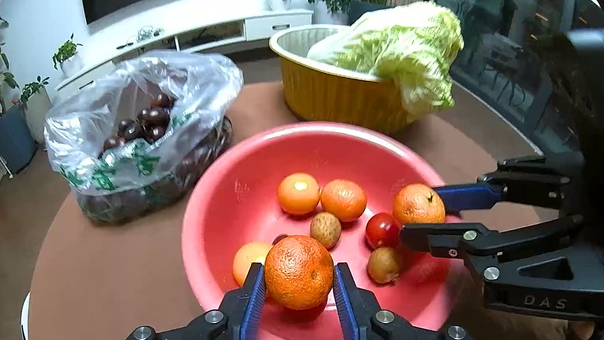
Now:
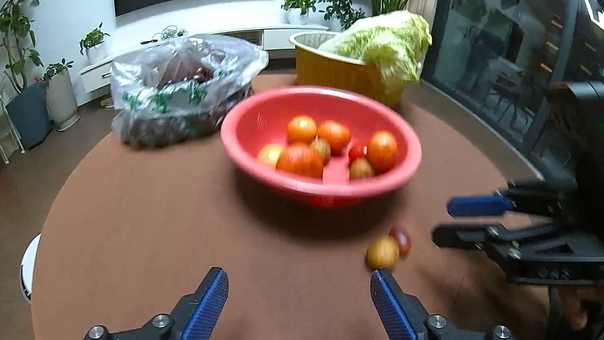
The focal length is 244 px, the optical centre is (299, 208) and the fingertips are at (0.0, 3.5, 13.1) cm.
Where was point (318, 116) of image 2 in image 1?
[320, 168]
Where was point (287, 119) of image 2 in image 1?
[277, 178]
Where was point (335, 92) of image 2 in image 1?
[341, 128]
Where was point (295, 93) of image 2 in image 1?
[285, 135]
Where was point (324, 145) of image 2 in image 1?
[331, 221]
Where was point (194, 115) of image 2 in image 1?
[153, 182]
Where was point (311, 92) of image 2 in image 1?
[307, 131]
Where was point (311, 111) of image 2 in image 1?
[310, 162]
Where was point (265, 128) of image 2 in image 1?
[247, 199]
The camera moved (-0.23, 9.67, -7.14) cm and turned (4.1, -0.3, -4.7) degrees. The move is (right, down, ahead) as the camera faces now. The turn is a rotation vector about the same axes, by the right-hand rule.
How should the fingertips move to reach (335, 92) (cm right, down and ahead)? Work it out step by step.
Match in image 1: (341, 128)
Lens distortion: too large to triangulate
Estimated depth ≈ 28.5 cm
Right of the camera ≈ 4.7 cm
Down from the camera ≈ -14.9 cm
From the fingertips = (right, down, depth) − fingertips = (4.7, -14.9, 28.5) − (0.0, 3.5, 13.1) = (4.7, -18.4, 15.4) cm
Between the fingers? no
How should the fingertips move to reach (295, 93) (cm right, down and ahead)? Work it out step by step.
Match in image 1: (285, 135)
Lens distortion: too large to triangulate
Estimated depth ≈ 28.2 cm
Right of the camera ≈ -0.4 cm
Down from the camera ≈ -14.4 cm
From the fingertips = (right, down, depth) − fingertips = (-0.4, -14.4, 28.2) − (0.0, 3.5, 13.1) = (-0.4, -17.9, 15.1) cm
Between the fingers? no
